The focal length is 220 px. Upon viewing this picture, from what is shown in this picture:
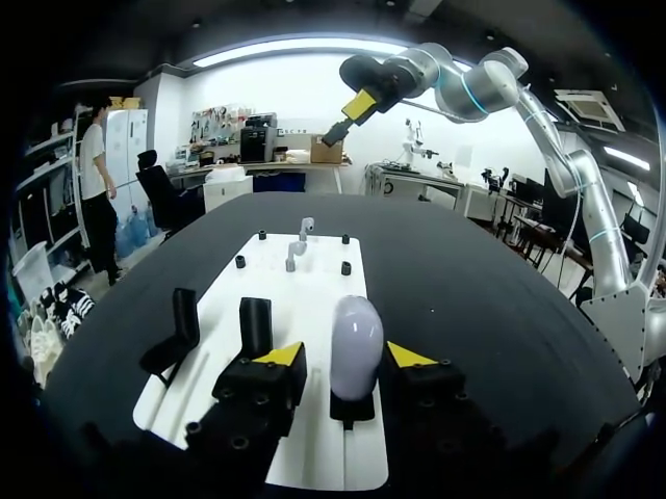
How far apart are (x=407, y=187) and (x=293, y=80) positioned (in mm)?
2298

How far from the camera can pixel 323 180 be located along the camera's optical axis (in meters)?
2.88

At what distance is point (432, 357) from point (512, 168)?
4.10m

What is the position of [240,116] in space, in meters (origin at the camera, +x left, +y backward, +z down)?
(1.538, -2.364, -2.080)

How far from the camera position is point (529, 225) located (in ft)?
2.45

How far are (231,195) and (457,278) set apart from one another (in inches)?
85.25

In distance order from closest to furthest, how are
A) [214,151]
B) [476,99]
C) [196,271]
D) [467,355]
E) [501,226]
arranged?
[467,355], [196,271], [476,99], [501,226], [214,151]

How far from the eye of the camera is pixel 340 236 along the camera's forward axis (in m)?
0.35

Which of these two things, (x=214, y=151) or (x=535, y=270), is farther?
(x=214, y=151)

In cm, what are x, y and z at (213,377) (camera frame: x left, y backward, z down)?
(8.8, -10.9, 7.6)

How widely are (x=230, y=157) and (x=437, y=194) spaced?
300.0 centimetres

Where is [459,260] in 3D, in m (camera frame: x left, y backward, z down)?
(-0.173, -0.311, -0.002)

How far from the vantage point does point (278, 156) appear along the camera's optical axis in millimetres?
2442

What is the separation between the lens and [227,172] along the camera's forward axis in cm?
181.1

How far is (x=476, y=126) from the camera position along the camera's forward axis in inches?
97.61

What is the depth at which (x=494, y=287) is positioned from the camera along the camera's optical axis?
0.25 meters

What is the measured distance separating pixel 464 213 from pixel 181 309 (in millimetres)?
3224

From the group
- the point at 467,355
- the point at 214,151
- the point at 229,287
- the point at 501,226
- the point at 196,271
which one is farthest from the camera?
the point at 214,151

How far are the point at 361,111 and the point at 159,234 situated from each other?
10.272 ft

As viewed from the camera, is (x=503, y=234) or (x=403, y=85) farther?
(x=503, y=234)

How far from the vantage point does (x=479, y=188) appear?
95.69 inches

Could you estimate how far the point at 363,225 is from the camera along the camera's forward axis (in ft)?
1.34

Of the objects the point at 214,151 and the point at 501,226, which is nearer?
the point at 501,226
